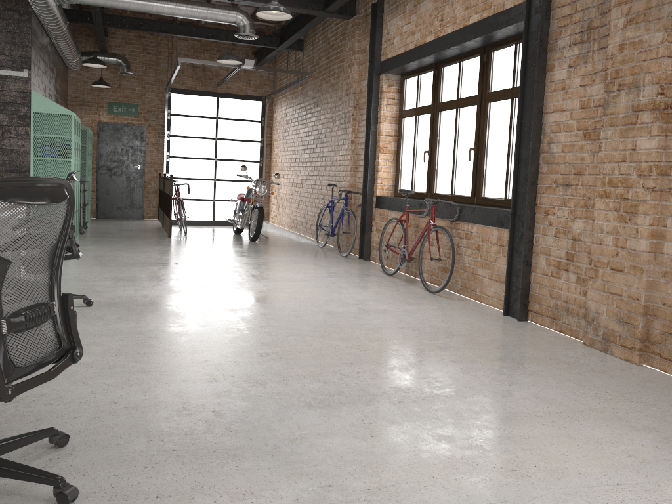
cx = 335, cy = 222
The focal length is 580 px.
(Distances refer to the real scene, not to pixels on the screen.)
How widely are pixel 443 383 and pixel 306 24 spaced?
747cm

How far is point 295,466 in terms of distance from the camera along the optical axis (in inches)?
89.0

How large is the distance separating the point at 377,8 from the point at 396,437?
6623 millimetres

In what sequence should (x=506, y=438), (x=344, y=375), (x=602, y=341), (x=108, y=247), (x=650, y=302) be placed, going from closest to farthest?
(x=506, y=438), (x=344, y=375), (x=650, y=302), (x=602, y=341), (x=108, y=247)

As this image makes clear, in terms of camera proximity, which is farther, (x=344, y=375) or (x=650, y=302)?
(x=650, y=302)

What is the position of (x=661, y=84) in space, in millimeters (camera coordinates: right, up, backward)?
(2061, 874, -3677)

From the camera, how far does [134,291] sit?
5362 mm

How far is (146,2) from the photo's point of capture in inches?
294

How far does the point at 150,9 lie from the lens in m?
7.53

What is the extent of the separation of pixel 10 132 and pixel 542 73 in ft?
21.7

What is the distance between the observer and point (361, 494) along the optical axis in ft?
6.84

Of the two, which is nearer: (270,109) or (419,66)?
(419,66)

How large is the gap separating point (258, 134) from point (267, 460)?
12.0 metres

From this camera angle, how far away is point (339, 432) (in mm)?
2582

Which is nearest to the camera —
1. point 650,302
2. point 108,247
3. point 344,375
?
point 344,375

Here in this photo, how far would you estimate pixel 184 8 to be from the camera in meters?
7.63

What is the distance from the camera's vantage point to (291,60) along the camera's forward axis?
12.2m

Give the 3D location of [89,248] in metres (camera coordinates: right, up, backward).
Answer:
(-3.39, -0.36, -8.01)

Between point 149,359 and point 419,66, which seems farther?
point 419,66

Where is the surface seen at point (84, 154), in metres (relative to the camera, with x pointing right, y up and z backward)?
(-4.80, 1.30, -11.10)

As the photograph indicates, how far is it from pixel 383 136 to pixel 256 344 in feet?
15.3

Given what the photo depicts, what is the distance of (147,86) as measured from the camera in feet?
42.2

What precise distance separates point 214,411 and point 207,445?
13.8 inches
